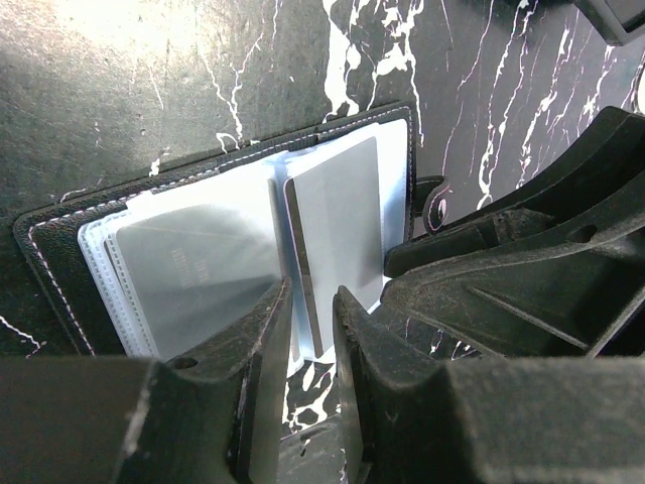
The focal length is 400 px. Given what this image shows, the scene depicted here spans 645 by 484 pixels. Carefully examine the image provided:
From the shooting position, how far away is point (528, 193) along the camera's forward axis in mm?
178

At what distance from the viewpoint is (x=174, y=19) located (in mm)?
111

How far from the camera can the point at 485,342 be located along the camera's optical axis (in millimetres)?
166

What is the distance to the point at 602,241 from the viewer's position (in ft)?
0.428

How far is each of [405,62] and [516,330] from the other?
0.125 m

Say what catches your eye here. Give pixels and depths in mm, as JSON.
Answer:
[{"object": "grey card", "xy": [343, 222], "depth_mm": 162}]

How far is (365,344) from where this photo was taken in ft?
0.288

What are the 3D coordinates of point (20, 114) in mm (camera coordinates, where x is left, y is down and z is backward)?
(73, -32, -96)

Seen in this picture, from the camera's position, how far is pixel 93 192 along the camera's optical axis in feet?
0.367

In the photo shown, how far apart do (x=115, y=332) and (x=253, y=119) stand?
0.276ft

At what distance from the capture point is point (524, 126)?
10.33 inches

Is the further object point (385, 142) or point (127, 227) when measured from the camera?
point (385, 142)

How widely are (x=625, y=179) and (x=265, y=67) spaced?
0.494ft

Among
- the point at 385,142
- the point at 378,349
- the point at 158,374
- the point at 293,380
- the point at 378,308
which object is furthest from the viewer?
the point at 378,308

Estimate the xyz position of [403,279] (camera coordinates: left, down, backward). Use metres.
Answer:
(-0.038, 0.015, -0.168)

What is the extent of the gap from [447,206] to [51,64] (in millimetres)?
199

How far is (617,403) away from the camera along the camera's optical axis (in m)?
0.031

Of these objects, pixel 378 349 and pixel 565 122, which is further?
pixel 565 122
